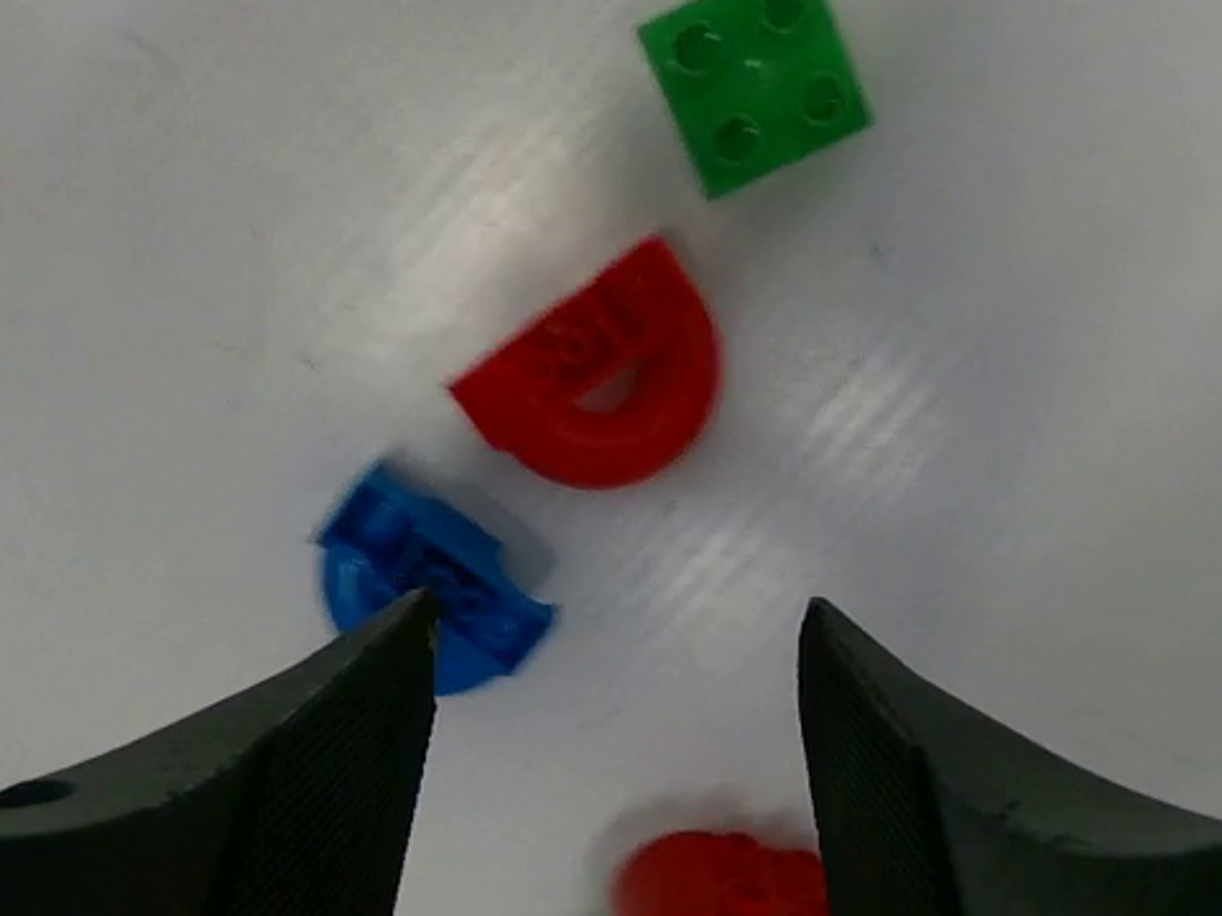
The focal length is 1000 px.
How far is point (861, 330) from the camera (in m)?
0.200
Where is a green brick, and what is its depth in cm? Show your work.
Pixel: (751, 65)
Edge pixels: (672, 108), (838, 37)
Size in the image = √((838 - 672)² + (108 - 37)²) = 181 px
Physical size ≈ 3.0 cm
Depth = focal length · physical size / size in the image = 1000 · 3.0 / 181 = 16.6 cm
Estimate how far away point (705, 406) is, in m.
0.195
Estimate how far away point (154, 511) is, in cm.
21.0
